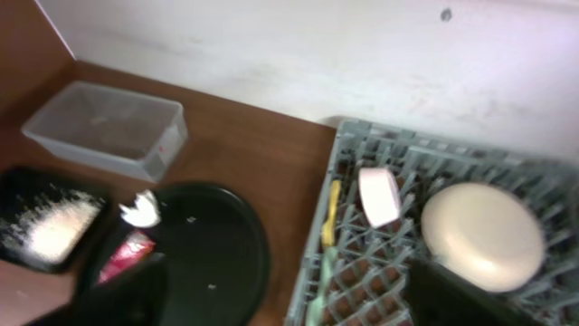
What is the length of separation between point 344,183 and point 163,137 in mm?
416

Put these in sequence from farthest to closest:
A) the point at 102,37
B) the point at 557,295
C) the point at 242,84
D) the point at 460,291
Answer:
the point at 102,37, the point at 242,84, the point at 557,295, the point at 460,291

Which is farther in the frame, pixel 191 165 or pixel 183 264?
pixel 191 165

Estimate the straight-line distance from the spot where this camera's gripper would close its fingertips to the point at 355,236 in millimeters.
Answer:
520

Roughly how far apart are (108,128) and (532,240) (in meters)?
0.969

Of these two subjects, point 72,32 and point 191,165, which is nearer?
point 191,165

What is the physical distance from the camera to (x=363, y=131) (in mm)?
679

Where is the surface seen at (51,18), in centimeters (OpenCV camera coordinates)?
(-70.5, -42.9, 86.9)

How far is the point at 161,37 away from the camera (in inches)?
30.32

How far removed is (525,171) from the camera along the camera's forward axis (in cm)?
63.2

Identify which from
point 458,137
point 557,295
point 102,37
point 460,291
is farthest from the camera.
point 102,37

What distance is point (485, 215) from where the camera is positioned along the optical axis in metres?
0.514

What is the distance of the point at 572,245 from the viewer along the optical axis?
21.82 inches

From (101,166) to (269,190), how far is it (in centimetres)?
39.6

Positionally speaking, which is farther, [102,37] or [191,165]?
[102,37]

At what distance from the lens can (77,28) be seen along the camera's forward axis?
865mm

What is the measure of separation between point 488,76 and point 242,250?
0.574 metres

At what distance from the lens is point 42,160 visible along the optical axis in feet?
2.363

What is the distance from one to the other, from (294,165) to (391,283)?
330mm

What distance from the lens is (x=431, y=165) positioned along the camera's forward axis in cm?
67.9

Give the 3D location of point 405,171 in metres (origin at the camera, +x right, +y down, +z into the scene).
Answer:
(0.274, 0.022, 0.674)

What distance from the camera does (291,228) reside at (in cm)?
61.7

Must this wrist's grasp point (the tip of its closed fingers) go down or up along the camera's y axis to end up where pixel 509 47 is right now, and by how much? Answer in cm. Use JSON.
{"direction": "up", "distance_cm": 23.0}

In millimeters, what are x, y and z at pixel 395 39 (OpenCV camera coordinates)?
(207, -233, 553)

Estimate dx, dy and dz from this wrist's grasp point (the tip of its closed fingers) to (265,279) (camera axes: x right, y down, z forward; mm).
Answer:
(-40, 186, 457)

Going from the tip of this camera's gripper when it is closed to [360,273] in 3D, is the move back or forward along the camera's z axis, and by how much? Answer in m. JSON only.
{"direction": "forward", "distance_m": 0.457}

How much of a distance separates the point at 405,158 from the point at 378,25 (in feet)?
0.993
